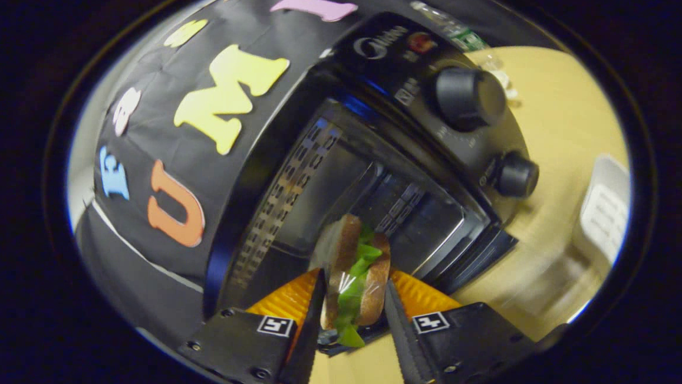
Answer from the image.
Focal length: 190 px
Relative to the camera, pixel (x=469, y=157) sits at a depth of 7.9cm.
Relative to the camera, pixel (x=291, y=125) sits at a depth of 7.5cm.
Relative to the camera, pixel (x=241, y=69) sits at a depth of 38.7cm.
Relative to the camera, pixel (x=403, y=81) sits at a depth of 6.2cm.
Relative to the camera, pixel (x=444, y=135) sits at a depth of 7.4cm.
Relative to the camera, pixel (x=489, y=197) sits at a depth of 9.4cm.
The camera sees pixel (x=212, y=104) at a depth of 41.1cm.
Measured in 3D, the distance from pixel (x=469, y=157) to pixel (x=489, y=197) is 4.1cm.
